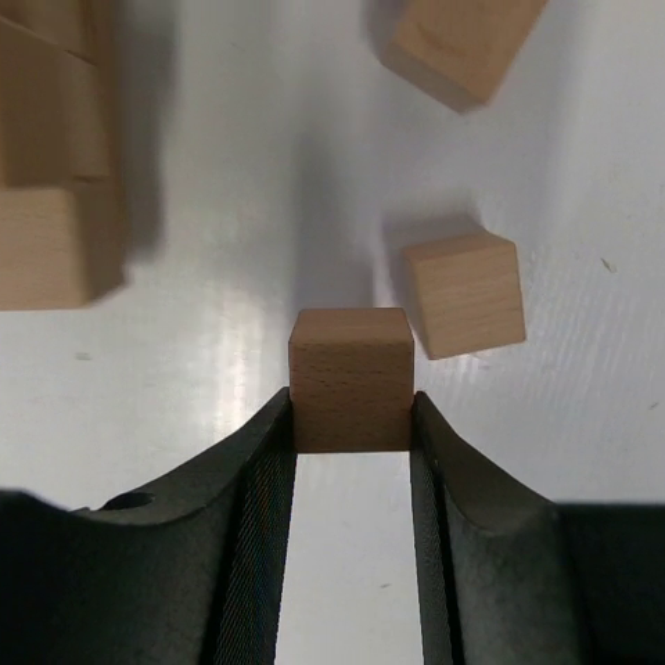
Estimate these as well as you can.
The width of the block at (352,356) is 3.0 cm.
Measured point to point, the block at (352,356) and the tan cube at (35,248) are 7.9 cm apart.
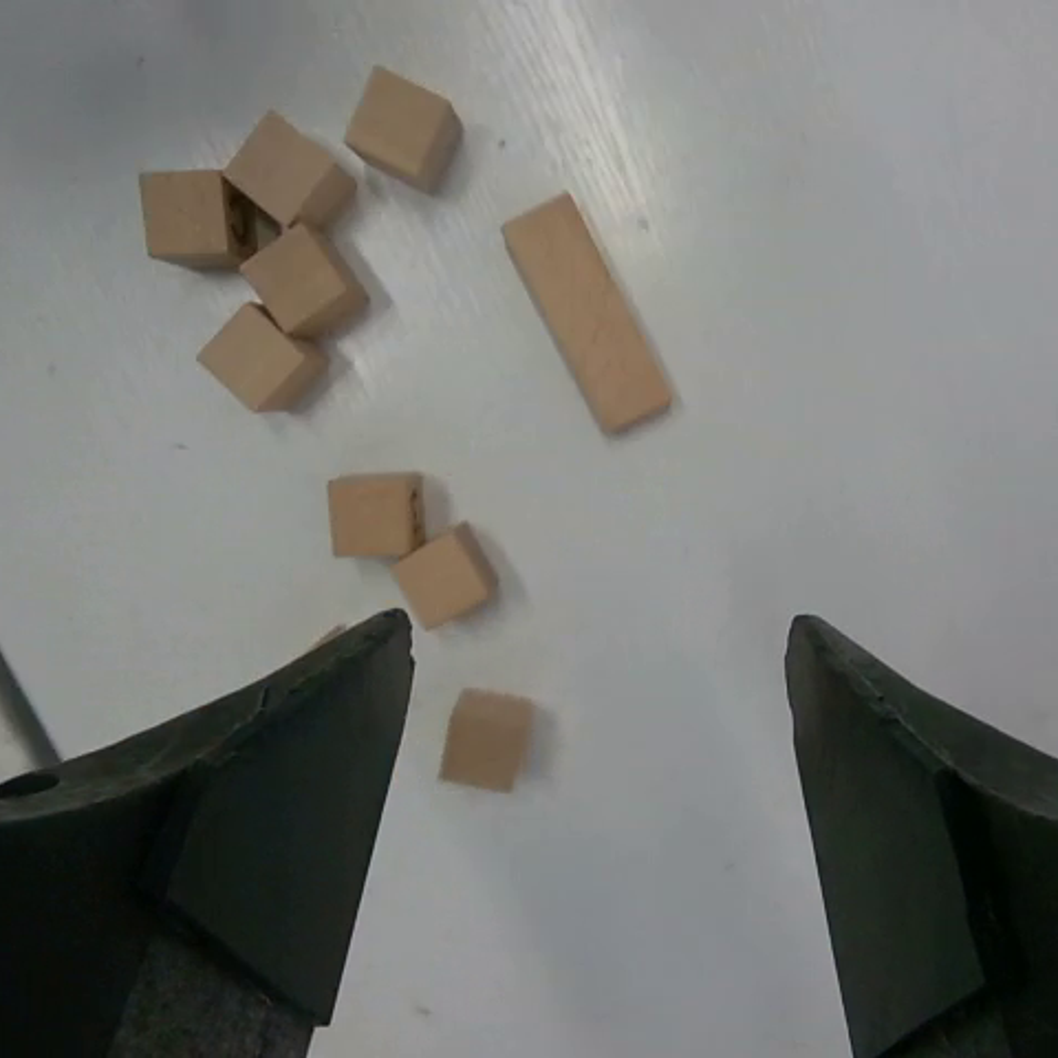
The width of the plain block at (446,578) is 3.3 cm.
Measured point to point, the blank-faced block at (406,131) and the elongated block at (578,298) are 8.4 cm apart.
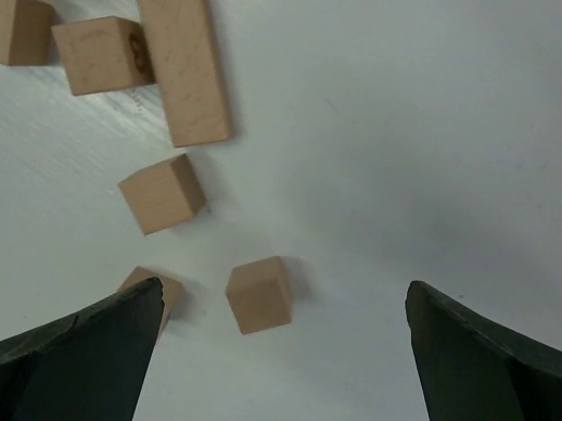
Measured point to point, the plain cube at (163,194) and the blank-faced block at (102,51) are 6.9 cm apart.
